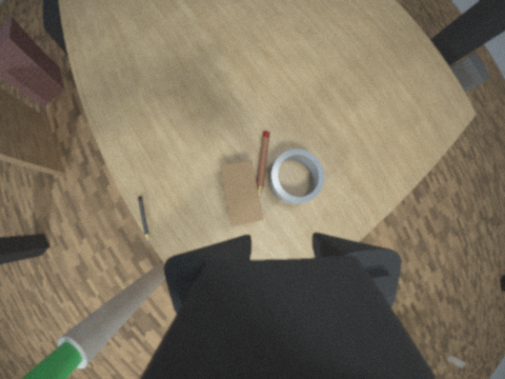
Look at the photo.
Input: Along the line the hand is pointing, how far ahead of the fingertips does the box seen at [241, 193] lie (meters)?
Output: About 0.247 meters along the axis.
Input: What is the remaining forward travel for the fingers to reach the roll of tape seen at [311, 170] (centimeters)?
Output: Roughly 30.8 centimeters.
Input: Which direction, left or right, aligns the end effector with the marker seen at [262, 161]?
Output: That's left.
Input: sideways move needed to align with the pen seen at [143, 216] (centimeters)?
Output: 25.3 centimeters left.
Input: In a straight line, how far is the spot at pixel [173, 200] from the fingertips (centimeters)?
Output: My estimate: 32.8 centimeters.
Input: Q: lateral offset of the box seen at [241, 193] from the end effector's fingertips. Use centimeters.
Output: Approximately 6.6 centimeters left.
